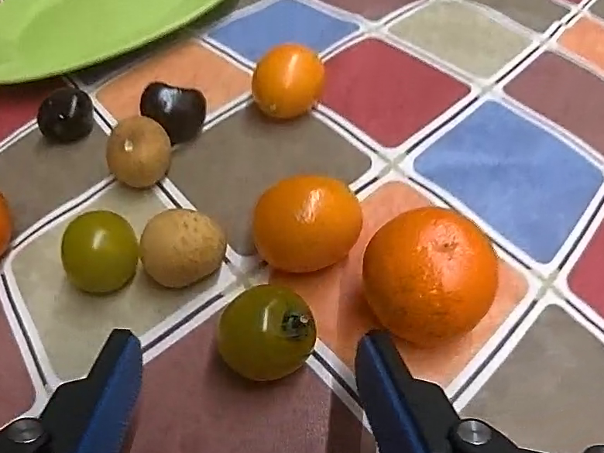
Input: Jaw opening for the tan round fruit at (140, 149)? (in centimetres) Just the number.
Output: 2.6
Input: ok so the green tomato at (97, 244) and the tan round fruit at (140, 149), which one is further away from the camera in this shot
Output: tan round fruit
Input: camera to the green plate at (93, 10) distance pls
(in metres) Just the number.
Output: 0.318
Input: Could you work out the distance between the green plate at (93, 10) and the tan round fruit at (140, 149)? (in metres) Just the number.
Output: 0.201
